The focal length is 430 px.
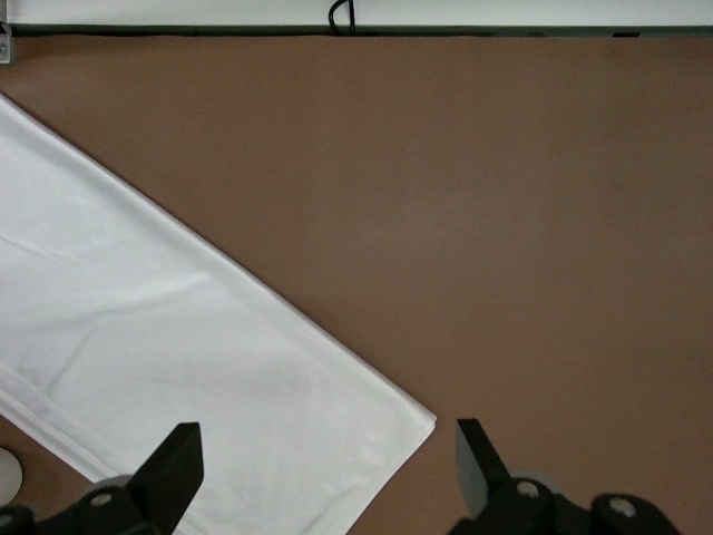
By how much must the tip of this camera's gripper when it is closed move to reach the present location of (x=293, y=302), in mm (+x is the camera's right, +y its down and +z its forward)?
(-69, -19, 362)

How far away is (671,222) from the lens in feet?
1.642

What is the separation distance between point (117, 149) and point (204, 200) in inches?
4.86

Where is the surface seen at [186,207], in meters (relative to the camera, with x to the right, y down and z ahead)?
(-0.210, -0.075, 0.523)

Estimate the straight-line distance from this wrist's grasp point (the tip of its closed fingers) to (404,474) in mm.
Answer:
410

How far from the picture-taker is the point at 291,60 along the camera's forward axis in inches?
19.92

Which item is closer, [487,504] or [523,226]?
[487,504]

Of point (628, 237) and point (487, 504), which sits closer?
point (487, 504)

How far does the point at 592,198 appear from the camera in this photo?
49.9 cm

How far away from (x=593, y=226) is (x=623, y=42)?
0.215 m

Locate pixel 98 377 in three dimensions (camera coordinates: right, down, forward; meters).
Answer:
(-0.326, 0.135, 0.534)

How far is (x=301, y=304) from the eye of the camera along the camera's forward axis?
525 mm

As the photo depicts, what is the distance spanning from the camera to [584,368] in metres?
0.509

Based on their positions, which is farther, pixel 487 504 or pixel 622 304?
pixel 622 304

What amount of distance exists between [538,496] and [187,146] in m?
0.524

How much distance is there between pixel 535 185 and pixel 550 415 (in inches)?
10.80

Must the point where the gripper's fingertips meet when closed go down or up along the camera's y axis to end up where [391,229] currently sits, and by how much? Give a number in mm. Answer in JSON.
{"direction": "up", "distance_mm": 107}

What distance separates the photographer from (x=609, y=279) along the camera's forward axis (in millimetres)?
503

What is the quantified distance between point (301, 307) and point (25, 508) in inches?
16.74

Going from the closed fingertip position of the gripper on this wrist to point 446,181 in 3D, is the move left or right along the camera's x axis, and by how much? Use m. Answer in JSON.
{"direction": "right", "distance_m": 0.112}

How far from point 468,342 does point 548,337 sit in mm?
95

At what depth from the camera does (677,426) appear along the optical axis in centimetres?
51.4

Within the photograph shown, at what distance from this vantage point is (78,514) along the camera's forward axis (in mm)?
98

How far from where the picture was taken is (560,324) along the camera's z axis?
50.6 centimetres

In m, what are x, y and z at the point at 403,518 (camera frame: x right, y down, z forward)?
(0.055, 0.308, 0.528)
